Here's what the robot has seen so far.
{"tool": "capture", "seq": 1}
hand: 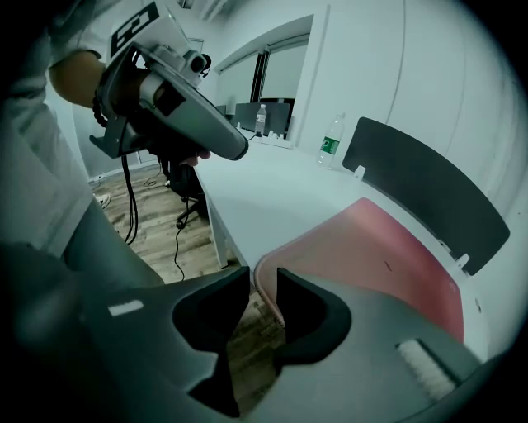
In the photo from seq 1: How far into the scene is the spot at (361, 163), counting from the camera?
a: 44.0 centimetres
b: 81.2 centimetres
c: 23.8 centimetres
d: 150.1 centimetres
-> a
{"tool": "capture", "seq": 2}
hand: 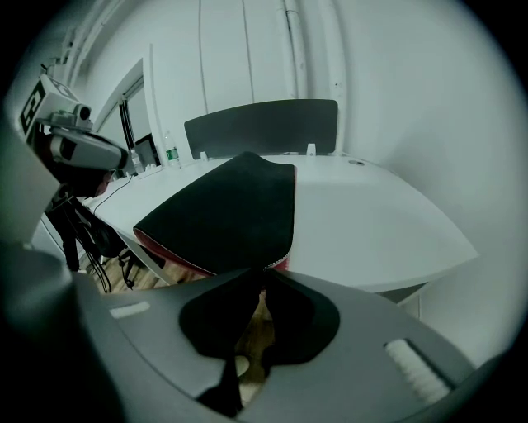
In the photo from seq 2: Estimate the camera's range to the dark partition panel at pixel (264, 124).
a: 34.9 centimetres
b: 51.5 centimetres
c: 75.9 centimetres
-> b
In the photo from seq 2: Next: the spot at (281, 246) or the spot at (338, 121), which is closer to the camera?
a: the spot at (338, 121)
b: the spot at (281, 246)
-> b
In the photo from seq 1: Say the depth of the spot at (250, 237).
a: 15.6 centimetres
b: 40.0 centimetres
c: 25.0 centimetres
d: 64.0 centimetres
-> a
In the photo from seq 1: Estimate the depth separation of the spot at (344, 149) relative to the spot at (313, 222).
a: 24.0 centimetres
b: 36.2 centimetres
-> b
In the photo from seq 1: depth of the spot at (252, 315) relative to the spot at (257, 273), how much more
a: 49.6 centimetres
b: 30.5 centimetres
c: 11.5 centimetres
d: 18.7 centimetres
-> a
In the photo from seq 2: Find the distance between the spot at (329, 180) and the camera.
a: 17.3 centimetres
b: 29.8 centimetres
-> b
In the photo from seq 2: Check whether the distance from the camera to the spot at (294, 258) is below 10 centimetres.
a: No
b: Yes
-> a
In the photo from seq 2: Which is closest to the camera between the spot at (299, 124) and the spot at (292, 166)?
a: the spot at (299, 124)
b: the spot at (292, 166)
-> b
